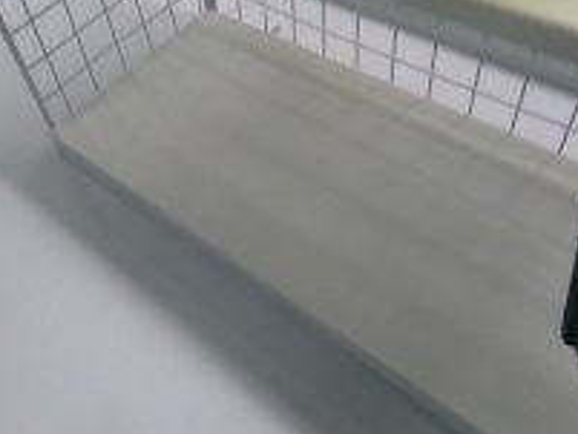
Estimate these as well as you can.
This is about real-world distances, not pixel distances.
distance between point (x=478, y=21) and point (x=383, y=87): 258 millimetres
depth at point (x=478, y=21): 130 millimetres
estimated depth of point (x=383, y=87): 385 millimetres
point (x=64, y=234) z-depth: 354 millimetres
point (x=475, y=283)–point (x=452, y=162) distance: 74 millimetres
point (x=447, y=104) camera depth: 380 millimetres
